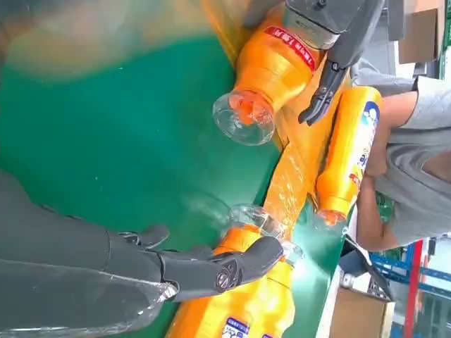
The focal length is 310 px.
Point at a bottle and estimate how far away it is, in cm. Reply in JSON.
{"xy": [357, 114], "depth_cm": 56.3}
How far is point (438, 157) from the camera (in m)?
0.724
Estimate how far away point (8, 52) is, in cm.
17.4
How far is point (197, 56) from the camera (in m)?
0.296
